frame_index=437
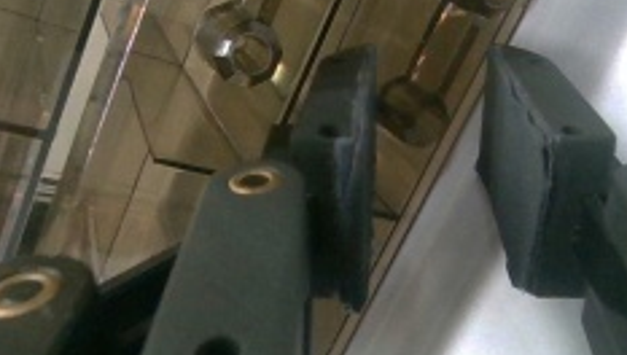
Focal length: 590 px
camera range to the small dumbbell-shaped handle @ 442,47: 10.1 centimeters
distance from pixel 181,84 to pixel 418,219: 5.7 centimeters
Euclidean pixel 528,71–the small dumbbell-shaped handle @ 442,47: 2.0 centimeters
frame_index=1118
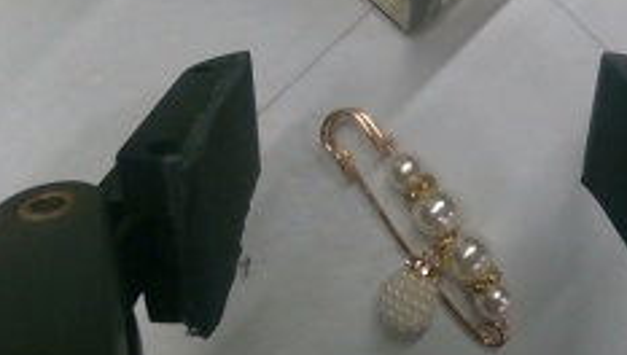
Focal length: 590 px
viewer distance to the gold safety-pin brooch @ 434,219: 11.3 centimeters
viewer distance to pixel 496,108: 11.7 centimeters
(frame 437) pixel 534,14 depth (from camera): 10.5 centimeters
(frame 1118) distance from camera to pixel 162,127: 8.1 centimeters
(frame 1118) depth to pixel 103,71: 12.9 centimeters
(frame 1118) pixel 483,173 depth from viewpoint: 11.6 centimeters
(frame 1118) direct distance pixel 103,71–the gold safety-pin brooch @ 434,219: 7.6 centimeters
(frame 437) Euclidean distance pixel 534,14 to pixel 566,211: 4.9 centimeters
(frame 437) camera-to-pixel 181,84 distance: 9.0 centimeters
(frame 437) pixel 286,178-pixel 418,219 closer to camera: Pixel 286,178
